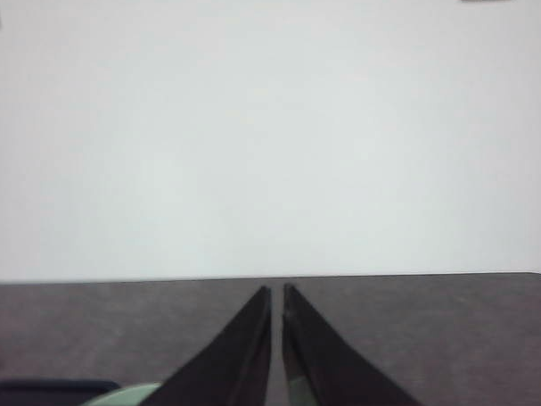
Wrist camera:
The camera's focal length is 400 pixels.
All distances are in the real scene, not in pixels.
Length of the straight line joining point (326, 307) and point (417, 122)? Point (326, 307) and point (417, 122) are 35.5 cm apart.
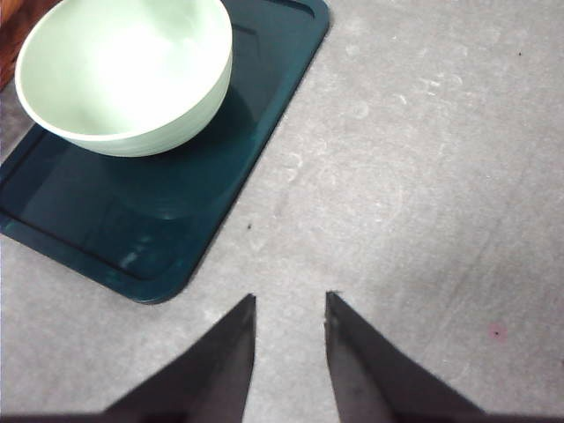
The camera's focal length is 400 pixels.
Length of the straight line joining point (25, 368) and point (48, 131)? Point (25, 368) and point (48, 131) are 16.5 cm apart.
